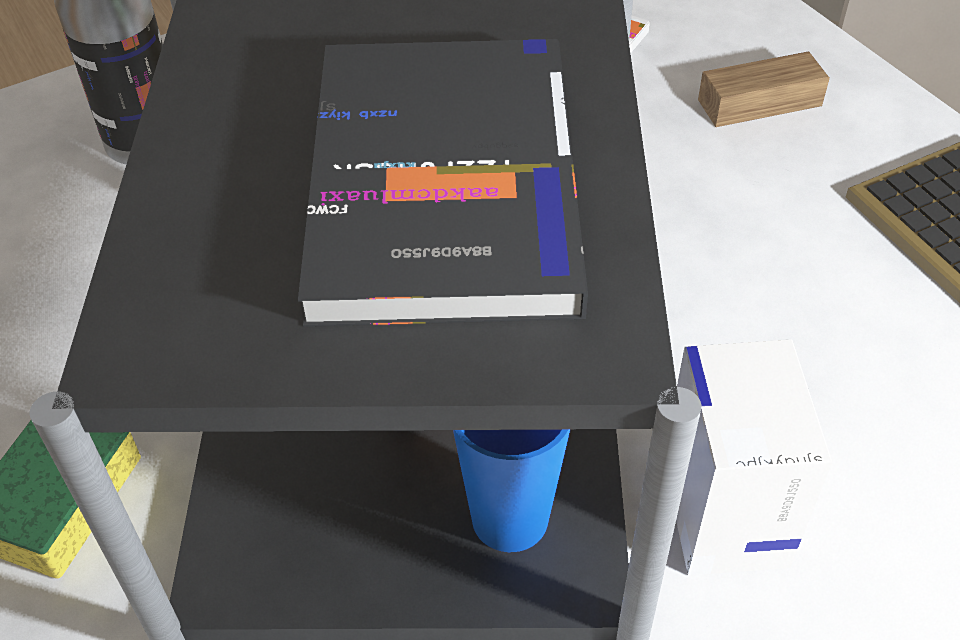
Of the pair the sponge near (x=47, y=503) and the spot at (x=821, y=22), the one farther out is the spot at (x=821, y=22).
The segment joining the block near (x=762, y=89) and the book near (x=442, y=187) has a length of 480 mm.
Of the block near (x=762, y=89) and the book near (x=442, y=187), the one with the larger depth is the block.
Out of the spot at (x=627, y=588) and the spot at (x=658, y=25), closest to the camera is the spot at (x=627, y=588).
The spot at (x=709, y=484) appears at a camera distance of 611 mm.
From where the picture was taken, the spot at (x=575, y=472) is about 712 mm away.
